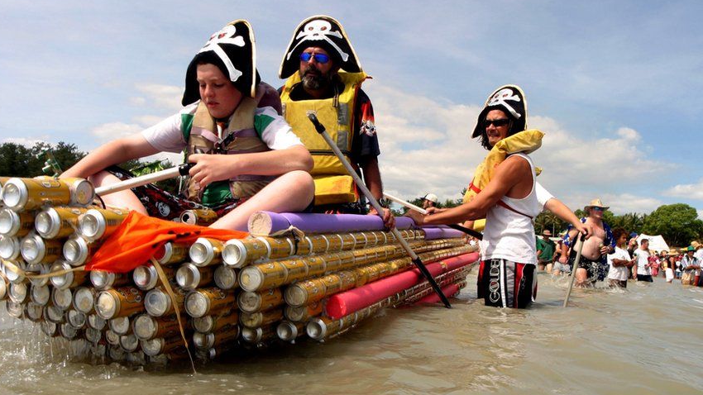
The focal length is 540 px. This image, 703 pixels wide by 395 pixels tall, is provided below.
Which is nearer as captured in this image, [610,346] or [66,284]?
[66,284]

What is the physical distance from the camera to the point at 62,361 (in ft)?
8.43

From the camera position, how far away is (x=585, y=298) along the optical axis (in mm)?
6675

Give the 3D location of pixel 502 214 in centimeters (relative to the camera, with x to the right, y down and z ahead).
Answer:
(125, 14, 444)

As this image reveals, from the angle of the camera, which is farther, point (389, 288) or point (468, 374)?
point (389, 288)

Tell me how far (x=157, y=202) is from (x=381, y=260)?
5.24 ft

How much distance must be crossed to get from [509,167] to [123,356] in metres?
3.02

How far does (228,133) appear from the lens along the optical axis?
3305 mm

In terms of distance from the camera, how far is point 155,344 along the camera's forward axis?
7.72 feet

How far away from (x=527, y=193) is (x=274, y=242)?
2586 mm

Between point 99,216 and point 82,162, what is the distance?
109cm

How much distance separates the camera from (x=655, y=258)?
83.2 ft

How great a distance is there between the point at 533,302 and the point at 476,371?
9.42 feet

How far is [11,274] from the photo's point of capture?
2.32 meters

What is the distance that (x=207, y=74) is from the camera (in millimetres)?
3159

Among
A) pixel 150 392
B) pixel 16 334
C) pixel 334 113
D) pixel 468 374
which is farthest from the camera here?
pixel 334 113

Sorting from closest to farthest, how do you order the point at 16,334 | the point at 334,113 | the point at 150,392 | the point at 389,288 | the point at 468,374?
the point at 150,392 → the point at 468,374 → the point at 16,334 → the point at 389,288 → the point at 334,113

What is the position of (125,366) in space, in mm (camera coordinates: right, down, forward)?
(-1049, 785, 2526)

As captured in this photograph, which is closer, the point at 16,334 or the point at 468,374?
the point at 468,374

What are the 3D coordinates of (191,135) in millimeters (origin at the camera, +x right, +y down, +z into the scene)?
(-984, -384, 3358)

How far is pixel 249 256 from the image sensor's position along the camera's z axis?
233cm

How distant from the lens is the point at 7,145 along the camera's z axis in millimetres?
58622

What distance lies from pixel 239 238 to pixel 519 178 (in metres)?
2.64
